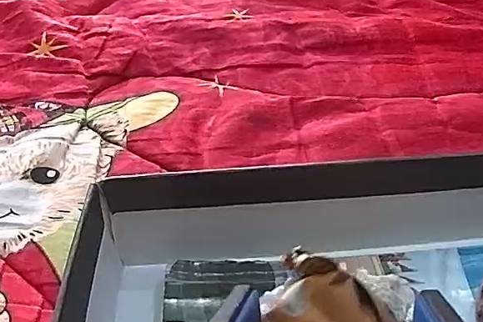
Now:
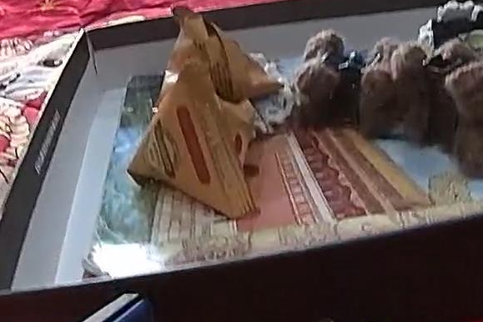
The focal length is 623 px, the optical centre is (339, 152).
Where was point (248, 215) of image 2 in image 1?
out of view
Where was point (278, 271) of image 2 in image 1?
out of view
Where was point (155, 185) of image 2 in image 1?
out of view
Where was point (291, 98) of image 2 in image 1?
out of view
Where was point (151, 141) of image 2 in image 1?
out of view
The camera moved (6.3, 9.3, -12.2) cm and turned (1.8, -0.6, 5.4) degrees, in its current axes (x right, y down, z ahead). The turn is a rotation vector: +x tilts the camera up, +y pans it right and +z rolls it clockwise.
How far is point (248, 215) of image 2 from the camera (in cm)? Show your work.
Same point in image 1: out of view, so can't triangulate
Estimated depth ≈ 23.1 cm
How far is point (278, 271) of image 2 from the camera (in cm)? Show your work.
Same point in image 1: out of view, so can't triangulate
Estimated depth ≈ 16.0 cm
